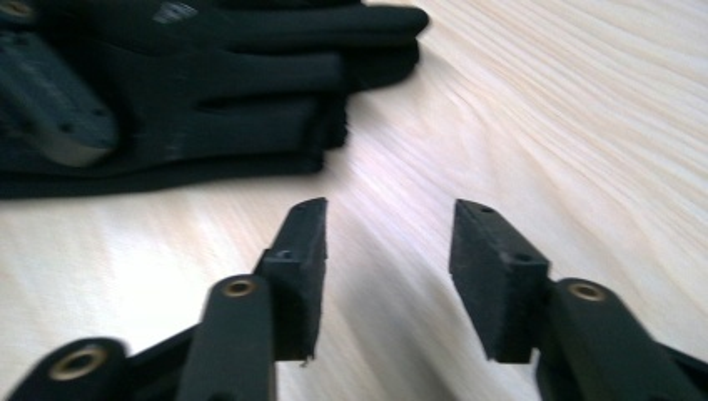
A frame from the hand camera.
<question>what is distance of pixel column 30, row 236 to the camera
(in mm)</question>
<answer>140 mm</answer>
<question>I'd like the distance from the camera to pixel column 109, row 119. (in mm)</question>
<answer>128 mm</answer>
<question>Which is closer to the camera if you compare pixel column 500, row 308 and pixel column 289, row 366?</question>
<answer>Pixel column 500, row 308</answer>
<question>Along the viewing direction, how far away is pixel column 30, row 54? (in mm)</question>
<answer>118 mm</answer>
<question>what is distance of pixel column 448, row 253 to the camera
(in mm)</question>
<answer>126 mm</answer>
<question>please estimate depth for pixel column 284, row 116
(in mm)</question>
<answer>138 mm</answer>
